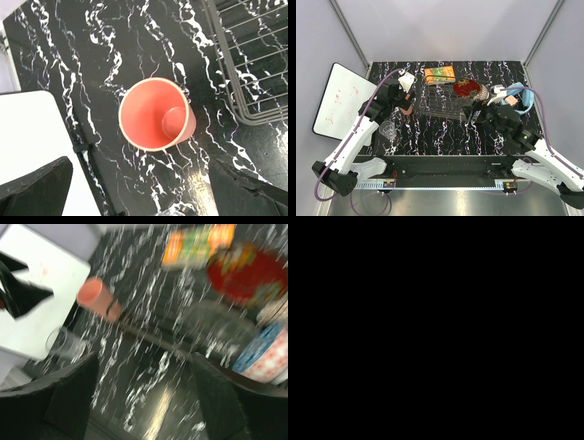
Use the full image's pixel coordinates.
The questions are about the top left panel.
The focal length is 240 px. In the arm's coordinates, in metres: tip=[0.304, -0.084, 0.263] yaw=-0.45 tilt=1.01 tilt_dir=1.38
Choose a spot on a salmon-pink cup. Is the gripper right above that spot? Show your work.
Salmon-pink cup: pixel (155, 113)
Spot straight below the gripper: (201, 156)
Error right in the picture ≈ -0.068 m
Error up in the picture ≈ 0.067 m
Picture right, in the arm's axes = (cos(yaw), sin(yaw)) = (cos(-0.45), sin(-0.45)) = (0.900, -0.435)
Picture up, in the arm's axes = (-sin(yaw), cos(yaw)) = (0.435, 0.900)
Move = error right · picture right + error up · picture up = -0.068 · (0.900, -0.435) + 0.067 · (0.435, 0.900) = (-0.032, 0.090) m
Goal = tip + move = (0.304, -0.084) + (-0.032, 0.090) = (0.272, 0.006) m
Length of the move = √((-0.032)² + 0.090²) = 0.096 m
Lined up (within 0.02 m)? 0.096 ≥ 0.02, so no
